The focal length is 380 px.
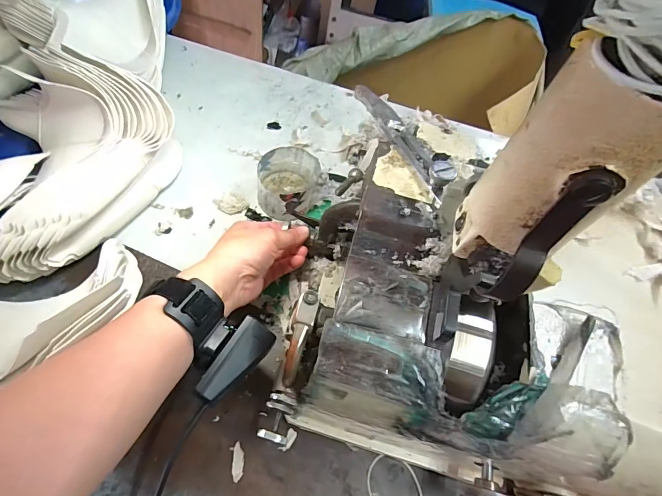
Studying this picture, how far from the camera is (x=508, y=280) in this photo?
7.09 inches

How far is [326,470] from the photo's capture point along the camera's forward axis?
32.4 centimetres

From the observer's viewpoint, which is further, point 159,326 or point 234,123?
point 234,123

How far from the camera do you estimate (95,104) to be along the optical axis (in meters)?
0.331

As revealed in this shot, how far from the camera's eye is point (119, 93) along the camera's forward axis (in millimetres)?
324

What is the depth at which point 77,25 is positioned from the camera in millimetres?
383

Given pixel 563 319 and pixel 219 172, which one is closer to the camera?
pixel 563 319

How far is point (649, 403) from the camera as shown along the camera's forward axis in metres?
0.251

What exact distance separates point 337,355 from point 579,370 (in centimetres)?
15.2

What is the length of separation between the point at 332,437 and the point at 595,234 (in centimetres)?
26.5

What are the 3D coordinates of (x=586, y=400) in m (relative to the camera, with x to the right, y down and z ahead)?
(0.153, 0.092, 0.243)

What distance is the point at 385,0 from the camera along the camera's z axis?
1.747 metres

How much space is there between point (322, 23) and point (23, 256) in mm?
1868

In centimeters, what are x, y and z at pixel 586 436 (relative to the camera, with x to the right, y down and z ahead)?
(15.3, 11.4, 24.4)

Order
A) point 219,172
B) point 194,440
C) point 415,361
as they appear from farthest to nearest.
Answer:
point 219,172, point 194,440, point 415,361

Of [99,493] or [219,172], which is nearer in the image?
[99,493]

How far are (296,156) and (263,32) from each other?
126.4 cm

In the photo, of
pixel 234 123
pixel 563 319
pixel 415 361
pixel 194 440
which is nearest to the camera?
pixel 415 361

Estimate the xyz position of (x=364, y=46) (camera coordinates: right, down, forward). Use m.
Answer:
(0.069, -0.446, 0.849)

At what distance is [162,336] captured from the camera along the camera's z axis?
246 millimetres

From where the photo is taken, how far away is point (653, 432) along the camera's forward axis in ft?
0.797

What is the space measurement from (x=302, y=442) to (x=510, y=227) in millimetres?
259

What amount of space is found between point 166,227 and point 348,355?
27.1cm
